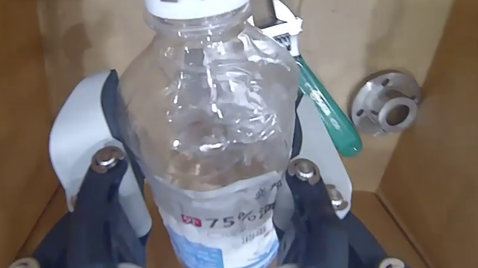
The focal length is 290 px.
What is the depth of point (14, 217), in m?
0.19
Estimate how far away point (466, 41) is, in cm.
18.8
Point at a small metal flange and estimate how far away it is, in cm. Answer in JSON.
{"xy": [385, 104], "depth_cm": 21.1}
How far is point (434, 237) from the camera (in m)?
0.20
